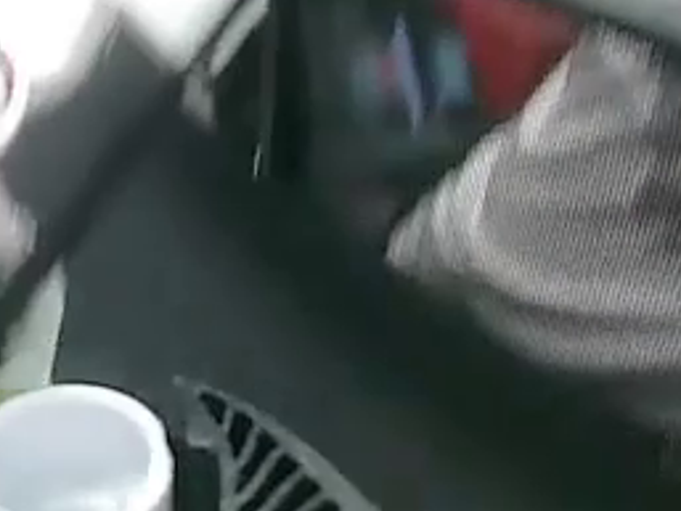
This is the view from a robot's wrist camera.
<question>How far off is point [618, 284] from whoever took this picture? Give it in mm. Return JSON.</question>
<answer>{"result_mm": 703}</answer>
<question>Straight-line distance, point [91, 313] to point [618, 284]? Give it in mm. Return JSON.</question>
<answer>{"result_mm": 320}</answer>
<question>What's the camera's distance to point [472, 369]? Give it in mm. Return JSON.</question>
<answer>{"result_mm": 567}</answer>
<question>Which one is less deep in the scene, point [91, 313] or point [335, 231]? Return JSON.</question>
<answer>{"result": "point [91, 313]"}</answer>
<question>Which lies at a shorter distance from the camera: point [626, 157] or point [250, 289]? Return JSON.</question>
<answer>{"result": "point [250, 289]"}</answer>
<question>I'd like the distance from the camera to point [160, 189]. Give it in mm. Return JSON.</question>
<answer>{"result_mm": 631}</answer>
